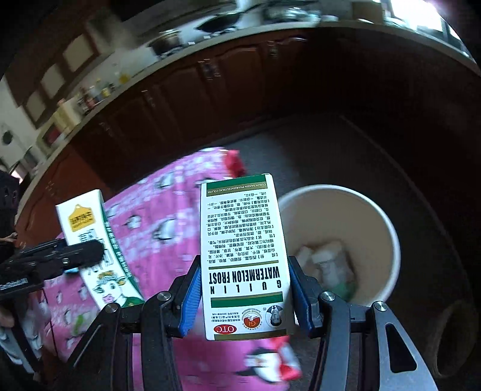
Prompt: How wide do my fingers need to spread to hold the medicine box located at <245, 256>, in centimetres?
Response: It's about 5.0 centimetres across.

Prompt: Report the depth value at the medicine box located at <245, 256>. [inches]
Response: Estimated at 4.1 inches.

